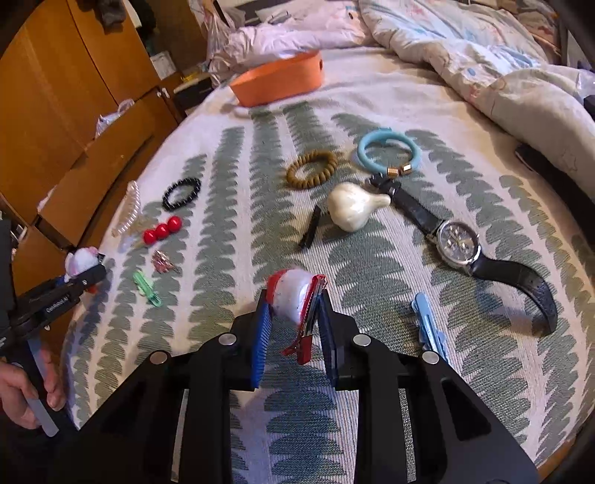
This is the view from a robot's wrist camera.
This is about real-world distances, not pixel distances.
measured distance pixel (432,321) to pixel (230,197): 23 cm
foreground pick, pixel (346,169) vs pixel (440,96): pixel (346,169)
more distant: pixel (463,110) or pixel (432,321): pixel (463,110)
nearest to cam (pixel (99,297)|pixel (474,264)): pixel (474,264)
